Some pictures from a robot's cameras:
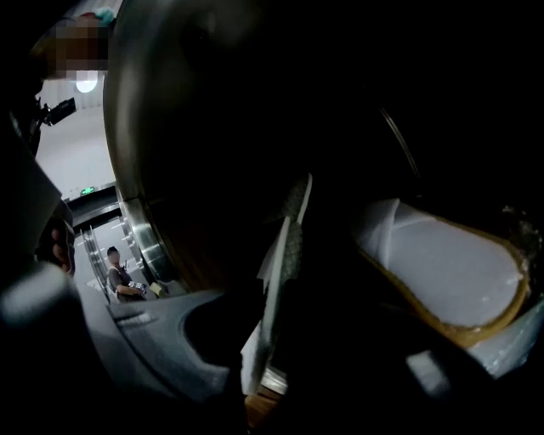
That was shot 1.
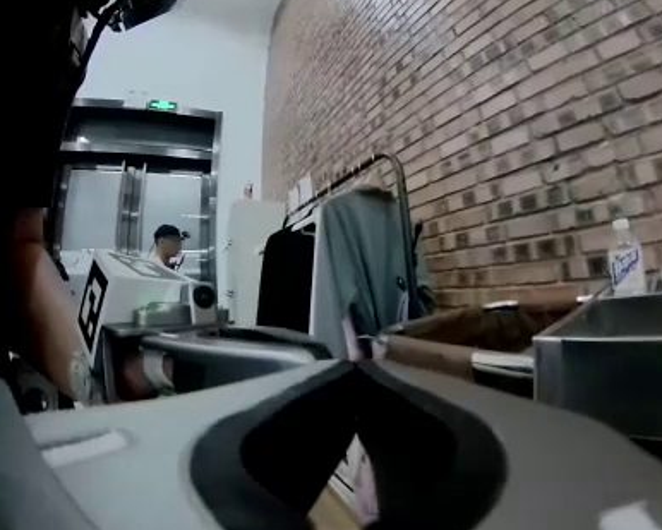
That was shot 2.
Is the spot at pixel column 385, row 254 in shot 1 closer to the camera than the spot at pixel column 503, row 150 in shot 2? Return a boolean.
true
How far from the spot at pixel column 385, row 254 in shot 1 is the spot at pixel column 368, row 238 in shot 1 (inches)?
approximately 1.6 in
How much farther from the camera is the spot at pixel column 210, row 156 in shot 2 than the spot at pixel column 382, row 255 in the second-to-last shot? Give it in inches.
106.3 in
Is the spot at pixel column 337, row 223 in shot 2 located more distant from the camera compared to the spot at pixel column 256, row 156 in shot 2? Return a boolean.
false
